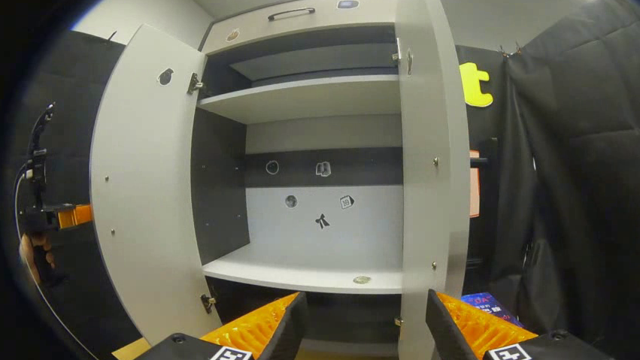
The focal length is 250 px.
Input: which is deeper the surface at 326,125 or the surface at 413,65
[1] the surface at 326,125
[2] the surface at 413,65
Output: 1
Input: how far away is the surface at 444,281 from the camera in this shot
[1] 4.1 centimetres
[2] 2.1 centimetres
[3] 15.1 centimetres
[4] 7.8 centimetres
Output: 3
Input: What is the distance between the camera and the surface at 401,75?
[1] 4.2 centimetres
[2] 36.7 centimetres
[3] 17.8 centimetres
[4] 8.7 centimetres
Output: 2
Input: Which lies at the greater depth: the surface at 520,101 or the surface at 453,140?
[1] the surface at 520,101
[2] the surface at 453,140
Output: 1
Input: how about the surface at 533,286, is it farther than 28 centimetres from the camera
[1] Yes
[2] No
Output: 1
